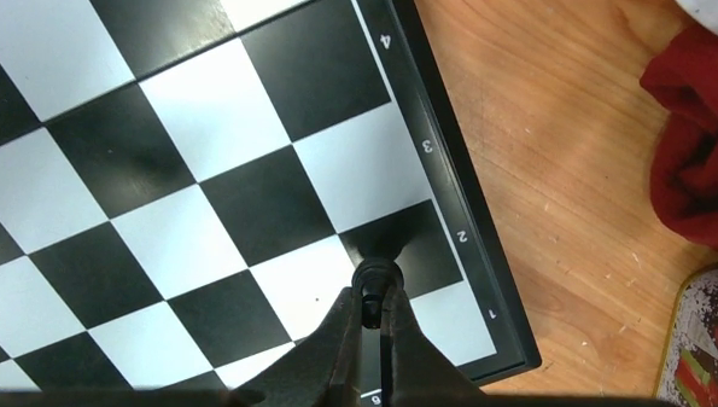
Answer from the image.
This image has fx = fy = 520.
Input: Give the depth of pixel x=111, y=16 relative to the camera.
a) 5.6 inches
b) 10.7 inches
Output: a) 5.6 inches
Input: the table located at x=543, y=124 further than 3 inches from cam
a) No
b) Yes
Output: b) Yes
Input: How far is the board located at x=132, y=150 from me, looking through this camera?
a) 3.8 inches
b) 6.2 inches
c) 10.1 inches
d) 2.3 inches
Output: b) 6.2 inches
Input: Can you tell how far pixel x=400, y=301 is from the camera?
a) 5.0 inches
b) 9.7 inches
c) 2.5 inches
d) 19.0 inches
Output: a) 5.0 inches
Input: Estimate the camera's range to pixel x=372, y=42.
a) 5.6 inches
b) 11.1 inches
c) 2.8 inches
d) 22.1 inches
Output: a) 5.6 inches
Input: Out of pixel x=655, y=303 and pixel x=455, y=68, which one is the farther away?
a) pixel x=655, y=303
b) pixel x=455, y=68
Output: a) pixel x=655, y=303
